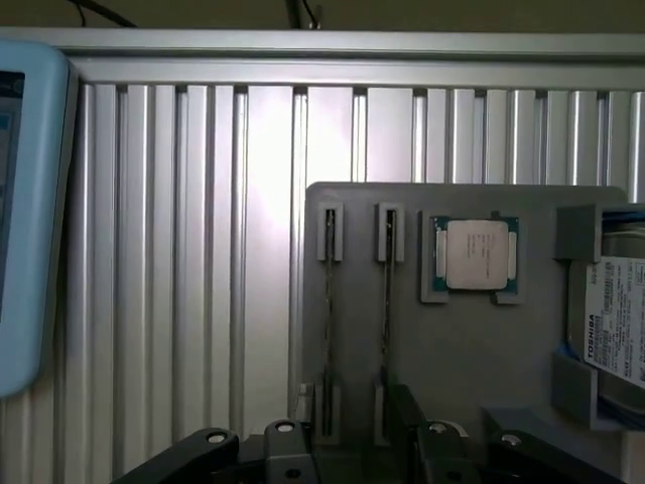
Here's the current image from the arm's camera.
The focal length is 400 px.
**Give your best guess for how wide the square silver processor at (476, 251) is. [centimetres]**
4.8

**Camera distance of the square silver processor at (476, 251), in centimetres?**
24.0

